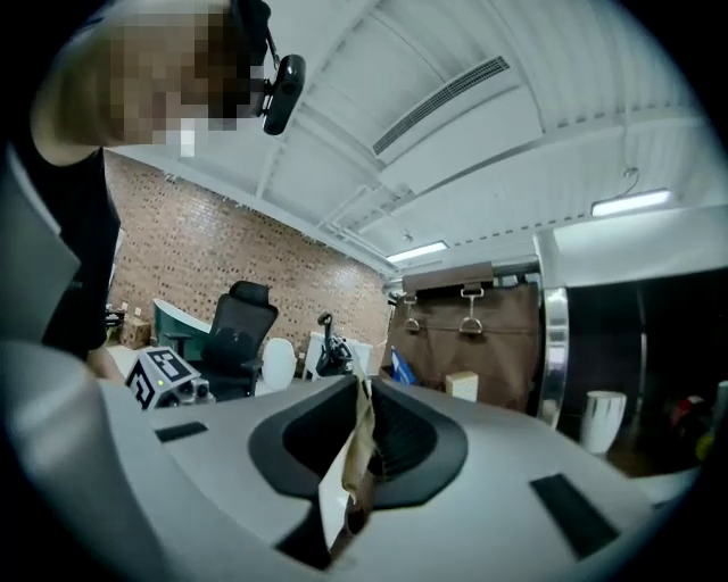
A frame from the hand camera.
Query: Estimate how far the point at [299, 243] lies from the point at [342, 183] in the physical scene. [m] Tell me briefly.
Result: Around 1.29 metres, point to point.
Query: Estimate how far the point at [249, 307] lies from the point at [217, 217] in the physical scene. [m] Tell me briefly.
Result: Around 2.05 metres, point to point.
Query: Estimate how far the point at [403, 312] lies from the point at [383, 316] in the physical scene. [m] Tell me briefly.
Result: Around 3.60 metres, point to point.
Query: How far back from the lens is the point at [403, 312] (m)? Tell me briefly.
Result: Roughly 0.34 metres from the viewpoint.
